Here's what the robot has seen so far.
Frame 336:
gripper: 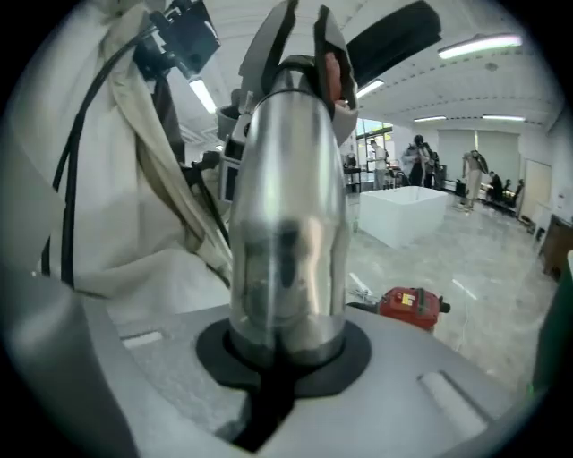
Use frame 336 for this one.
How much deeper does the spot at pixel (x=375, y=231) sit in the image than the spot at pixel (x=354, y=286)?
Estimated 1.9 ft.
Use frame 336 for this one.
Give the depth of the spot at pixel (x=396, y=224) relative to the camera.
Roughly 4.3 ft.
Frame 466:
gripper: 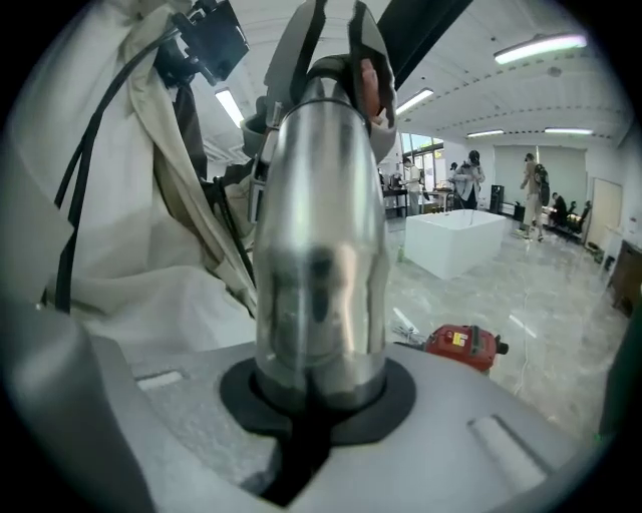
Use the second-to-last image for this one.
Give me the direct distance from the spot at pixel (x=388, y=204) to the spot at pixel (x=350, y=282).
Best guess: 3.4 ft.
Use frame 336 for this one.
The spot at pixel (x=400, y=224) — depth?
About 4.2 ft from the camera.
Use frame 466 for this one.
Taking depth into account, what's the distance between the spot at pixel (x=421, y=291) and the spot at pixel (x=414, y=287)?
Approximately 0.3 ft.
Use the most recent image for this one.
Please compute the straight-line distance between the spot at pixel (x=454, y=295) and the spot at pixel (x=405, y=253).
Somewhere around 3.0 ft.
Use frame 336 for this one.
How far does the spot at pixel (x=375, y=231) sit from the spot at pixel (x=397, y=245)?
The distance is about 1.2 ft.
